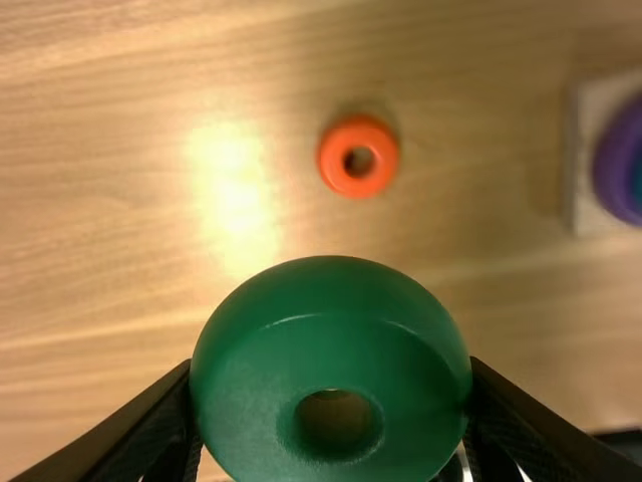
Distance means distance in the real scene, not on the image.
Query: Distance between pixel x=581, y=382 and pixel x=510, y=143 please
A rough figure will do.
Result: 21 cm
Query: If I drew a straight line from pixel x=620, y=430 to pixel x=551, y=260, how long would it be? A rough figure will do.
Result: 20 cm
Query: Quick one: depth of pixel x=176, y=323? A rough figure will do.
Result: 26 cm
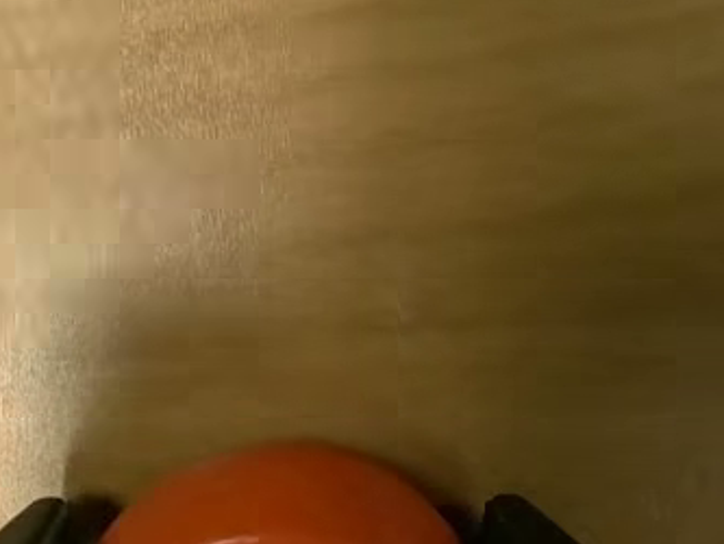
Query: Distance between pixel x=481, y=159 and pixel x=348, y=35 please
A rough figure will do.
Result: 2 cm
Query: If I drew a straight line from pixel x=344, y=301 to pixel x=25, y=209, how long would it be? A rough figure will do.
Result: 4 cm
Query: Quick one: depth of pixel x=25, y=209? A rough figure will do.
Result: 9 cm
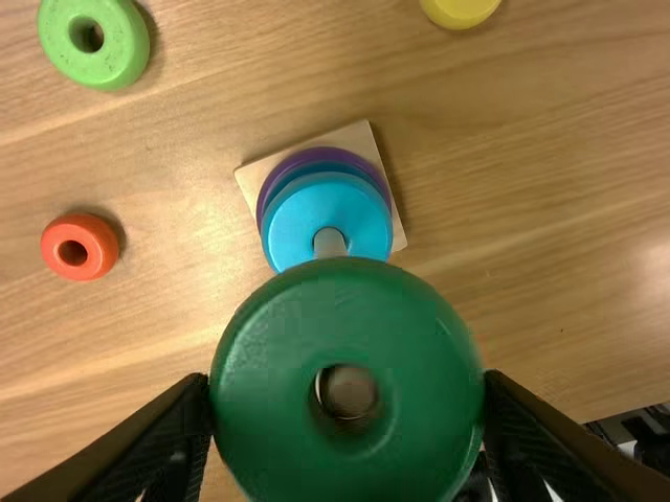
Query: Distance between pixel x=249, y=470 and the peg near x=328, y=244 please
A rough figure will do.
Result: 11 cm
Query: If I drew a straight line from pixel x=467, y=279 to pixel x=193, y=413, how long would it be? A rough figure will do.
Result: 25 cm
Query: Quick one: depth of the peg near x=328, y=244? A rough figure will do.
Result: 18 cm
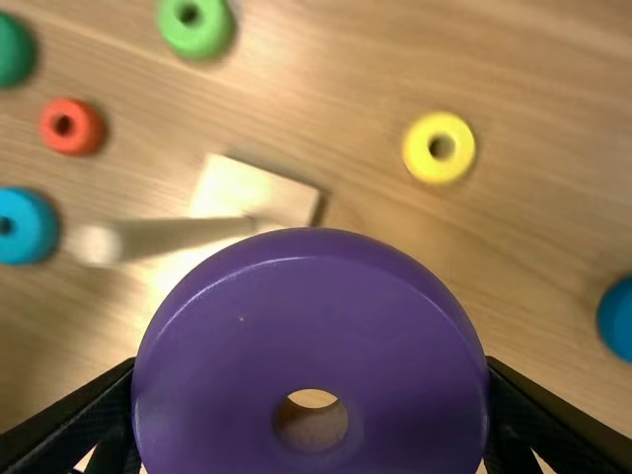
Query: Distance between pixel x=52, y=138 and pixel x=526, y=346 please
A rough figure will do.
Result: 39 cm
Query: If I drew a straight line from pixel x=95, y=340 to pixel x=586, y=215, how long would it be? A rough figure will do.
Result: 39 cm
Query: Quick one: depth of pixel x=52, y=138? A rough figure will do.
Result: 28 cm
